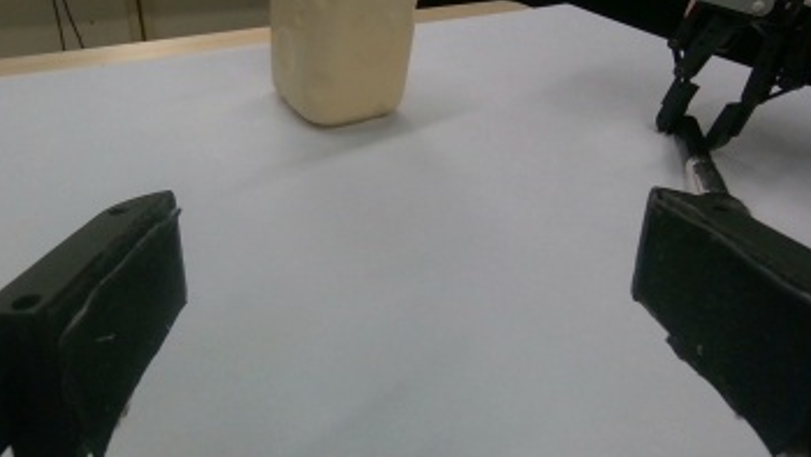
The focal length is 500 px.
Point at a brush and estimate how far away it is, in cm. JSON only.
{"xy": [696, 172], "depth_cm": 33.0}
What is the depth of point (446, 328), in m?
0.215
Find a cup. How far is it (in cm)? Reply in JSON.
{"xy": [344, 28], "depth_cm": 30.5}
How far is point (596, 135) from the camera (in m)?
0.377
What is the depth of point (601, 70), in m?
0.494
